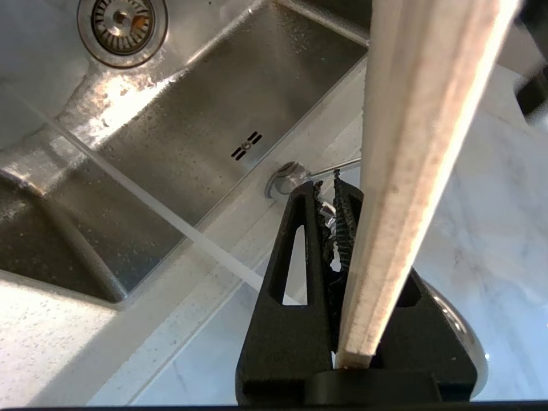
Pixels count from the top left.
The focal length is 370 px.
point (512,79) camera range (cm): 60
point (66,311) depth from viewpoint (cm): 36
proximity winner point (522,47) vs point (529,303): point (529,303)
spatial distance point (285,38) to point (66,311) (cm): 47
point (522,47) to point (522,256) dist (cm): 35
